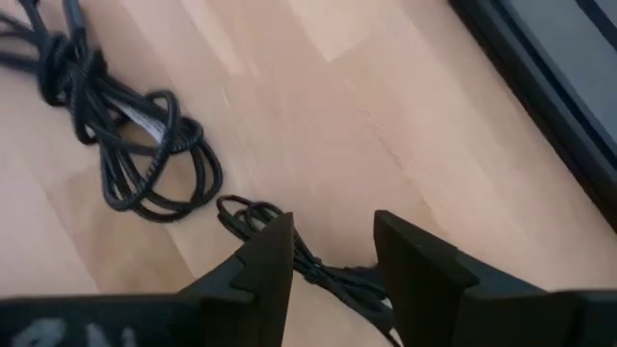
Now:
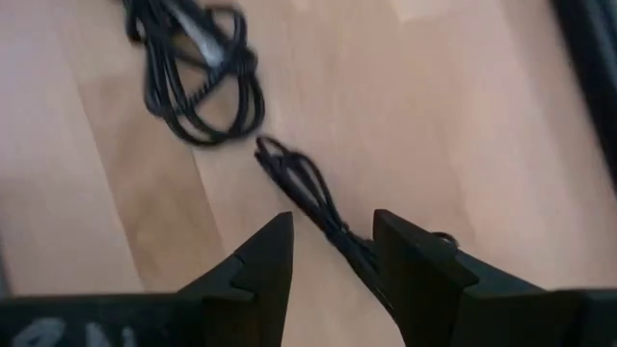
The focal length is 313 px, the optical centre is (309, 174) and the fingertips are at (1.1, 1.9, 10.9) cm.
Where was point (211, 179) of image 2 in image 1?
[187, 247]
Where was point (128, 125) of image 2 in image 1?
[99, 218]
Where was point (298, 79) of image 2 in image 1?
[246, 137]
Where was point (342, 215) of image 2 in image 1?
[313, 252]
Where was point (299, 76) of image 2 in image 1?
[247, 135]
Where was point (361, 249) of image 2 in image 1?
[338, 280]
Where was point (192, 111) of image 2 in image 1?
[151, 191]
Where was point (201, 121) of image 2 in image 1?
[162, 198]
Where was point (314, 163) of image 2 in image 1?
[279, 209]
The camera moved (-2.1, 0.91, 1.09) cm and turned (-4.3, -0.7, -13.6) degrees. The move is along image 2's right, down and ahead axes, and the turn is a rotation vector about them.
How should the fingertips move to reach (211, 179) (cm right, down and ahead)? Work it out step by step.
Same point in image 1: (187, 247)
Lens distortion: small
With the camera's turn undone = (187, 247) rotated by (4.3, 0.7, 13.6) degrees = (182, 193)
Shift in x = 182 - 211 = -29 px
Pixels from centre = 182 - 309 = -127 px
Depth = (focal length * move right - pixels from centre * move ahead) / shift = (313 * (-2.1) - (-127) * 1.09) / (-29) = (-657.3 - (-138.43)) / (-29) = -518.87 / (-29) = 17.9 cm
Right of the camera = (x - centre x) * depth / focal length = (211 - 309) * 17.9 / 313 = -5.6 cm
Down from the camera = (y - centre y) * depth / focal length = (179 - 174) * 17.9 / 313 = 0.3 cm
From the fingertips = (right, down, depth) - fingertips = (-5.6, 0.3, 17.9) - (1.1, 1.9, 10.9) = (-6.7, -1.6, 7.0) cm
Between the fingers? no
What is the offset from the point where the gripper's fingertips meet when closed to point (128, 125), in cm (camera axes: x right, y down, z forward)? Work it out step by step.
Same point in image 1: (99, 218)
Lens distortion: small
With the camera's turn undone = (99, 218) rotated by (4.3, 0.7, 13.6) degrees = (103, 145)
Shift in x = 103 - 128 = -25 px
Pixels from centre = 103 - 309 = -206 px
Depth = (focal length * move right - pixels from centre * move ahead) / shift = (313 * (-2.1) - (-206) * 1.09) / (-25) = (-657.3 - (-224.54)) / (-25) = -432.76 / (-25) = 17.3 cm
Right of the camera = (x - centre x) * depth / focal length = (128 - 309) * 17.3 / 313 = -10.0 cm
Down from the camera = (y - centre y) * depth / focal length = (125 - 174) * 17.3 / 313 = -2.7 cm
From the fingertips = (right, down, depth) - fingertips = (-10.0, -2.7, 17.3) - (1.1, 1.9, 10.9) = (-11.1, -4.6, 6.4) cm
Between the fingers? no
